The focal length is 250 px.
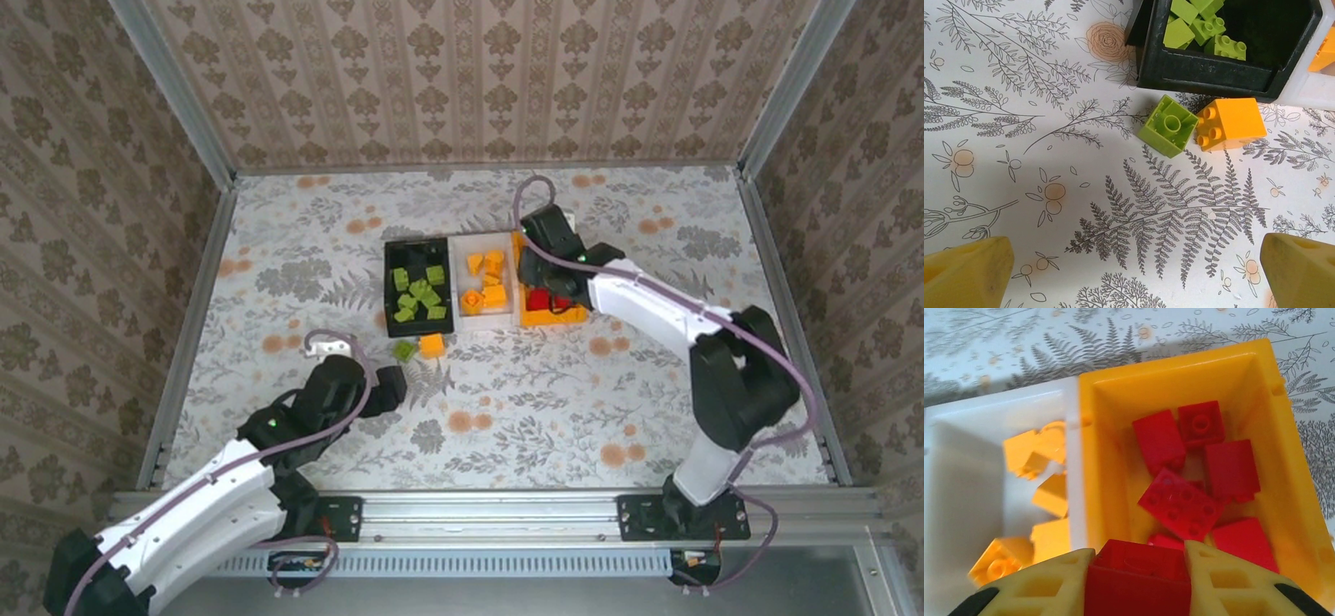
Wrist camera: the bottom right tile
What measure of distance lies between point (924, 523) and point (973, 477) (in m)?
0.052

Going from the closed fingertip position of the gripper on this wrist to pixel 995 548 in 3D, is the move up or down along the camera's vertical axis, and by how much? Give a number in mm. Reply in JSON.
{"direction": "down", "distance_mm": 29}

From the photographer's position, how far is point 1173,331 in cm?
24.8

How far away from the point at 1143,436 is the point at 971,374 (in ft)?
0.749

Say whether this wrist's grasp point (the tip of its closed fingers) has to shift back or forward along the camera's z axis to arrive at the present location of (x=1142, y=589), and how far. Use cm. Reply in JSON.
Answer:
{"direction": "back", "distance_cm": 2.4}

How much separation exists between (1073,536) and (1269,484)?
0.405 ft

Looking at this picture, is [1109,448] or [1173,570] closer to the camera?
[1173,570]

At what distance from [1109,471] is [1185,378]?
7.8 centimetres

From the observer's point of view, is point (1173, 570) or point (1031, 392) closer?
point (1173, 570)

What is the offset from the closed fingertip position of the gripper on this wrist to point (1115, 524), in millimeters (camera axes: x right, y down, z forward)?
(-12, 5, 70)

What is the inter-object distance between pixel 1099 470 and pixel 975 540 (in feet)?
0.433

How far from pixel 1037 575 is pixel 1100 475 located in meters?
0.083

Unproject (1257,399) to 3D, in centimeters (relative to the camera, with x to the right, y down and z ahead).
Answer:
(7.8, -3.9, 15.5)

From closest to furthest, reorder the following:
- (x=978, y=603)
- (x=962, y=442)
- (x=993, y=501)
(x=978, y=603)
(x=962, y=442)
(x=993, y=501)

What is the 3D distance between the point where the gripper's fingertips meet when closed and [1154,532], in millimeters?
115

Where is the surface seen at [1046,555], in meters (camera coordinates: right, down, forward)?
(-0.064, 0.070, 0.187)

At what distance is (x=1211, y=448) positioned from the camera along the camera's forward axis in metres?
0.181

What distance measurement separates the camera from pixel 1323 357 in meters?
0.215

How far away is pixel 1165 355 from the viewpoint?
24.4cm

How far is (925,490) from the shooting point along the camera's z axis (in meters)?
0.168

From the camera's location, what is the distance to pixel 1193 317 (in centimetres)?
24.8

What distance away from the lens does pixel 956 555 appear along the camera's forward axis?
0.180 metres

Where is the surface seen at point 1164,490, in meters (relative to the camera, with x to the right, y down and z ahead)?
(0.022, 0.019, 0.166)

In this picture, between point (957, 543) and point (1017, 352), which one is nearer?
point (957, 543)

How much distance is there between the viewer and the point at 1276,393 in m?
0.140

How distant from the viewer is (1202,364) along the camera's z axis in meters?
0.152

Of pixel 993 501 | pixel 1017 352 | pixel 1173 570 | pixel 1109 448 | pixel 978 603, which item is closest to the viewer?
pixel 978 603
